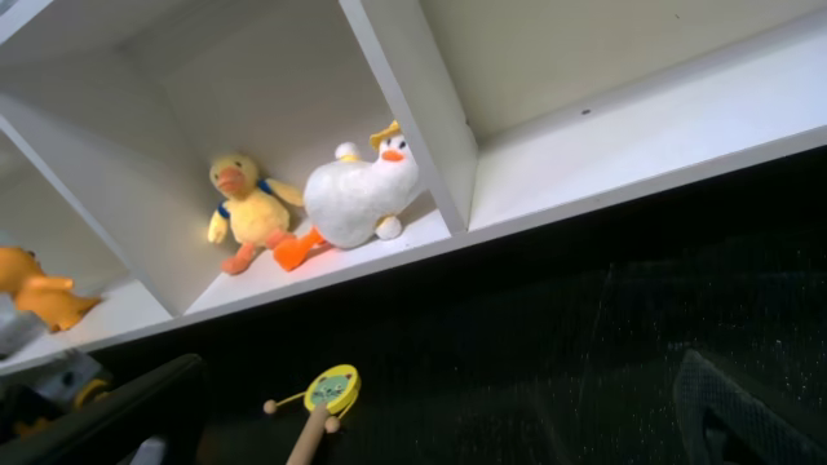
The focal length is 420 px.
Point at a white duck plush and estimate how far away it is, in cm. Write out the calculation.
Position in the image: (357, 191)
Endpoints: (325, 164), (360, 243)
Apparent span = sqrt((360 - 325)**2 + (243 - 164)**2) = 86 px
Physical span ~ 7.5 cm
Depth = focal length * physical span / apparent span = 420 * 7.5 / 86 = 36.6 cm
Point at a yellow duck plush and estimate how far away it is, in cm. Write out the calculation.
Position in the image: (251, 212)
Endpoints: (214, 212), (288, 216)
Apparent span = sqrt((288 - 214)**2 + (216 - 212)**2) = 74 px
Physical span ~ 8.5 cm
Depth = focal length * physical span / apparent span = 420 * 8.5 / 74 = 48.2 cm
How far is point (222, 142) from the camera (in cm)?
50.2
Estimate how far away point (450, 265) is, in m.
0.452
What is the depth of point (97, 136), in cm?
40.8
